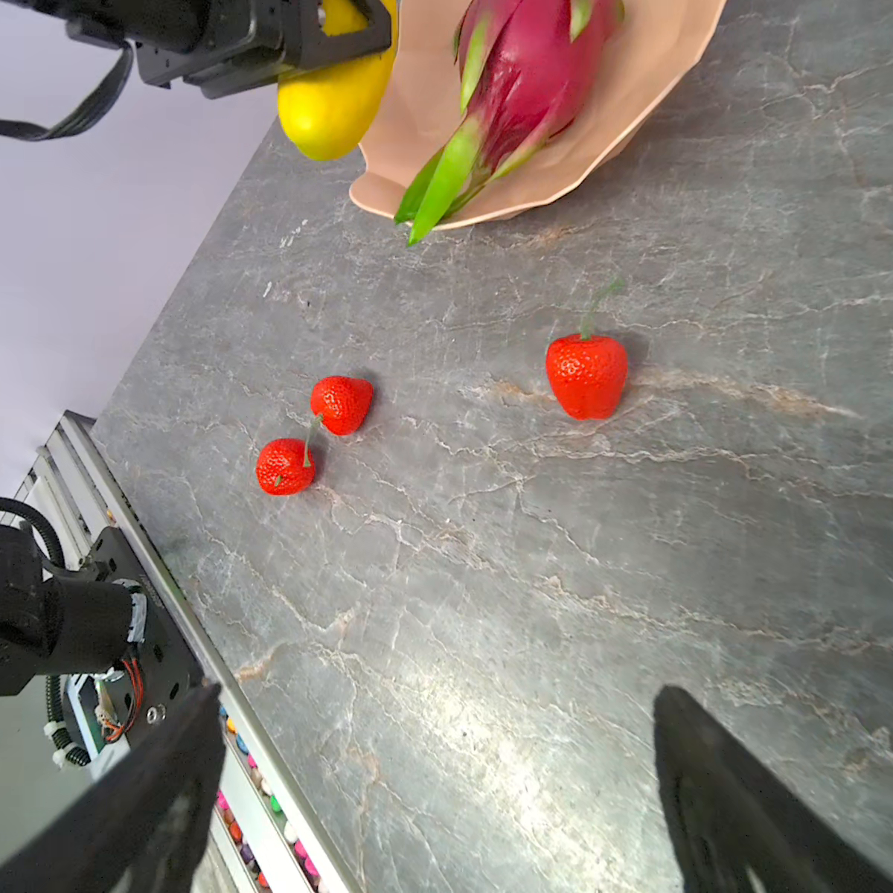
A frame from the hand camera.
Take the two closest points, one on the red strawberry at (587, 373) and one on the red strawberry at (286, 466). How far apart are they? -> about 0.166 m
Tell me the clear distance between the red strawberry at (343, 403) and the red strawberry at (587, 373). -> about 0.131 m
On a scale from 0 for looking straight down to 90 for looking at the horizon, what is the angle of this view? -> about 35 degrees
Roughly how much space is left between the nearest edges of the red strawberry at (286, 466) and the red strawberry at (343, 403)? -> about 0.021 m
